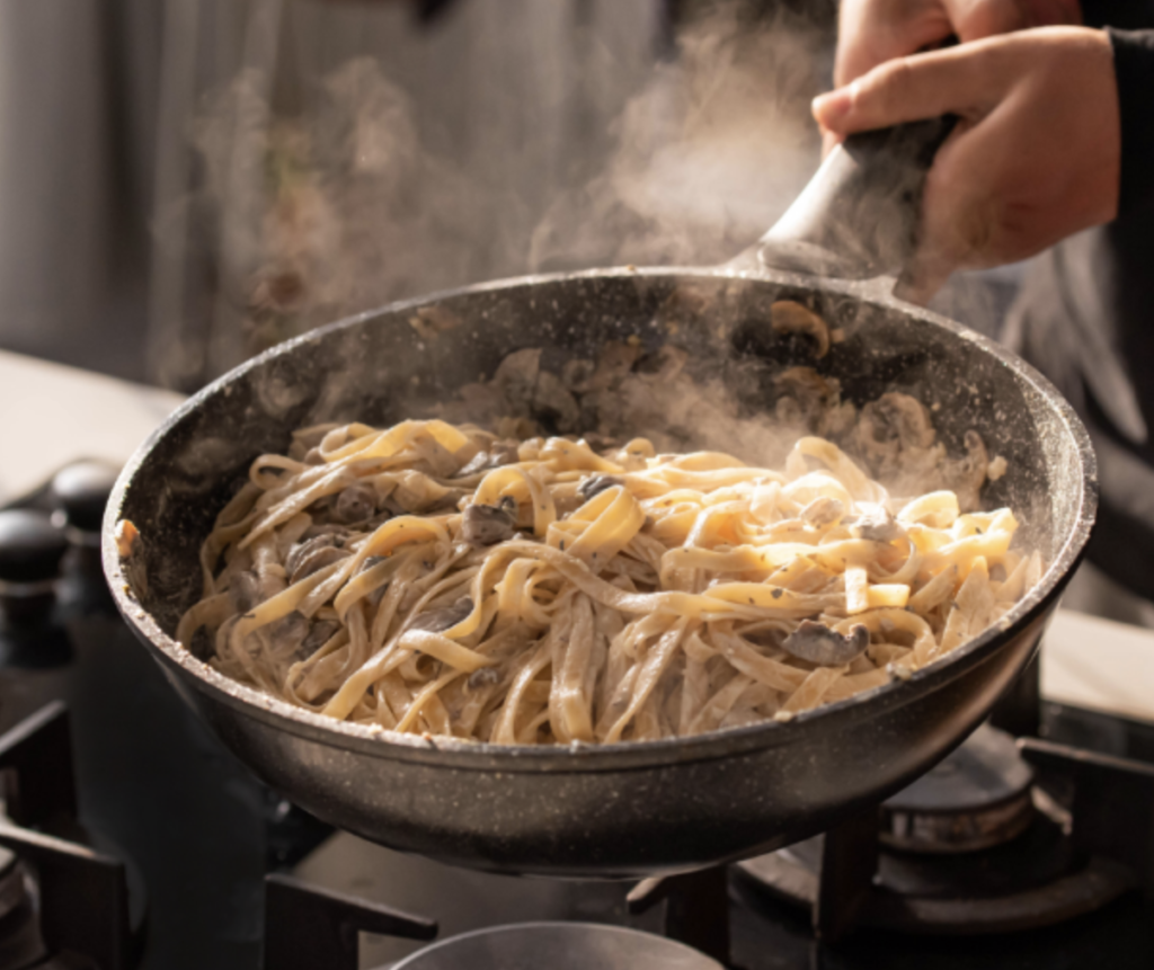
Can you tell how far the point at <392, 605> is from the camera? Reply in plain English.
About 536mm.

So how far is the cooked pasta @ <582, 581> from the pan rim @ <621, 749>? Reply in plain English.
It's about 123mm.

Quick one: depth of the cooked pasta? Reply in plain English.
It's 524mm away.

Camera-to-point at <539, 619> range? Reply in plain English.
The point at <539, 619> sits about 519mm away.

which one closer to camera, the pan rim or the browned mushroom piece @ <826, 643>? Reply in plain English.
Closer: the pan rim

How far away from the viewer does the point at <839, 768> sit? Reply in plain English.
426mm.

What's the length of the vector from the point at <722, 326> to the browned mushroom piece @ <826, 643>? Reply in plain English.
Just about 160mm.

